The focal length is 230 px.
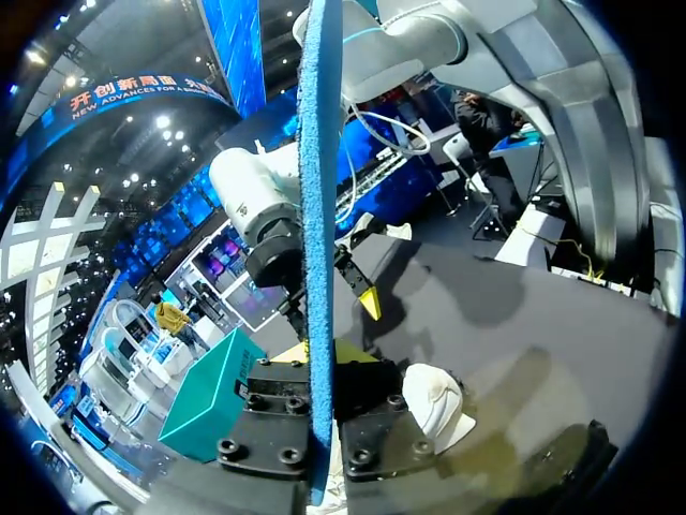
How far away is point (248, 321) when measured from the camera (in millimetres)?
4459

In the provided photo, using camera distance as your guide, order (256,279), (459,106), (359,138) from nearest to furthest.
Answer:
(256,279) → (459,106) → (359,138)

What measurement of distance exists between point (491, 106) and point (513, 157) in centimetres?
30.2

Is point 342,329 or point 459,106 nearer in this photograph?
point 342,329

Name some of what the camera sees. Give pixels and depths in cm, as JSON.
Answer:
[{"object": "insole", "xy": [319, 215], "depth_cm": 5.1}, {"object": "shoe", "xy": [434, 396], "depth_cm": 17.1}]

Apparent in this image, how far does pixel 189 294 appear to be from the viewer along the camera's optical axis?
5.298m

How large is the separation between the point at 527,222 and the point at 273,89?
5.950 metres

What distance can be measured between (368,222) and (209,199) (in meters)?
5.147

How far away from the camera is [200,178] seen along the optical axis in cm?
503.6

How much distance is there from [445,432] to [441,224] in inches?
92.88

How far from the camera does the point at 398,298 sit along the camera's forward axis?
508 millimetres

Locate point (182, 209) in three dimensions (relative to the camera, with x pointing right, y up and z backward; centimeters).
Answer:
(-416.4, 128.4, -508.2)

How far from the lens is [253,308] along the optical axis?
4621 millimetres

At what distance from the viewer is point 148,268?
497.1 centimetres

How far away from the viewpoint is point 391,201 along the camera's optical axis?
249.0 cm

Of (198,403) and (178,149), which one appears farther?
(178,149)

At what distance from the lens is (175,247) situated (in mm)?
5200

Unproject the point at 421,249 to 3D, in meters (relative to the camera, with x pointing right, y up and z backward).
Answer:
(0.243, 0.021, -0.610)
